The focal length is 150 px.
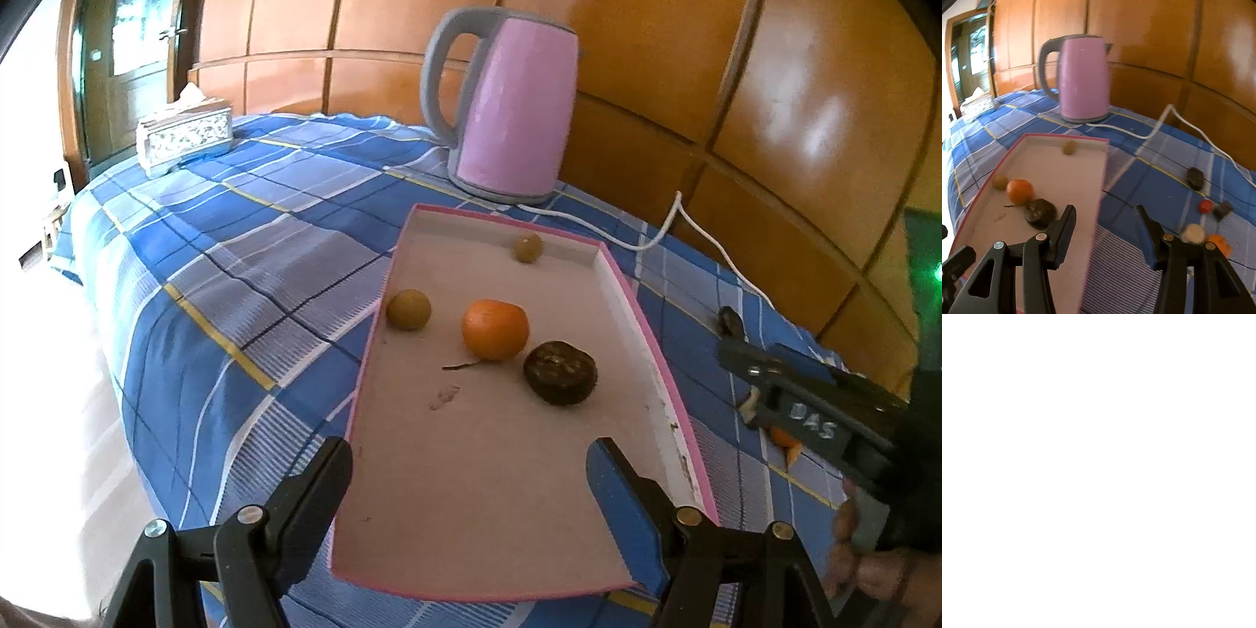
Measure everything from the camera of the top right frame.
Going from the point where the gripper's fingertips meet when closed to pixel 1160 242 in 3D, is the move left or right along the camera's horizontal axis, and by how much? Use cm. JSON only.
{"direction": "right", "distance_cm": 2.8}

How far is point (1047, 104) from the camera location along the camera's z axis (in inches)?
21.00

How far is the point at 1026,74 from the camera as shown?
2.453ft

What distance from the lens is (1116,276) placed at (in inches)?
5.15

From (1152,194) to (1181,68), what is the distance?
365 millimetres

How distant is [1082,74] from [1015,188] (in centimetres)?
29.2

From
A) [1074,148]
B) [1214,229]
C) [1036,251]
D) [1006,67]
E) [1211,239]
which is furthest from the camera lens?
[1006,67]

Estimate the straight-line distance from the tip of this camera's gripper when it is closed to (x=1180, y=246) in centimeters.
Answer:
7.6

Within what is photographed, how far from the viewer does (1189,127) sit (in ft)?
1.287

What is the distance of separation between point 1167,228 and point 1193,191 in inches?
4.10

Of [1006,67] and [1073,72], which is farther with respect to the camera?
[1006,67]

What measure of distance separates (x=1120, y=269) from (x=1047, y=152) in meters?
0.250

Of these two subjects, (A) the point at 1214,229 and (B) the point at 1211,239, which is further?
(A) the point at 1214,229

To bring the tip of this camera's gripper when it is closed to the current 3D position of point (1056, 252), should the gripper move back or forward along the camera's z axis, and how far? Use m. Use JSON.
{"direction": "back", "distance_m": 0.063}

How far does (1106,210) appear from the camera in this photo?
20.2 centimetres

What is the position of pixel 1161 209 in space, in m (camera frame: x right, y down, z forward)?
(0.098, 0.081, 0.209)

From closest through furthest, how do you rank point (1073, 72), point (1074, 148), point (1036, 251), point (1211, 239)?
1. point (1036, 251)
2. point (1211, 239)
3. point (1074, 148)
4. point (1073, 72)

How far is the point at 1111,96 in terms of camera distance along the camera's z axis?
1.703 feet

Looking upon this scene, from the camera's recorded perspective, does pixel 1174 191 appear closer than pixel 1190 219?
No

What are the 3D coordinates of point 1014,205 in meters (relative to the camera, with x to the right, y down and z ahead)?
(-0.133, 0.073, 0.195)

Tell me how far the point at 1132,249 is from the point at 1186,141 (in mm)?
328

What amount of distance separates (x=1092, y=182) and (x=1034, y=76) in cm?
79.7

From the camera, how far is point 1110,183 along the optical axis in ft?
0.795

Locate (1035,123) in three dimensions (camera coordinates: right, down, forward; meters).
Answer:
(-0.192, -0.103, 0.413)

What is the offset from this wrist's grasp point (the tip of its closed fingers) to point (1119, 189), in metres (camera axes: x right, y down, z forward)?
(0.027, 0.006, 0.108)

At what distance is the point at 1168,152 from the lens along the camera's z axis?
0.318 metres

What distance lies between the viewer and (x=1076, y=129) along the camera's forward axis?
0.376 meters
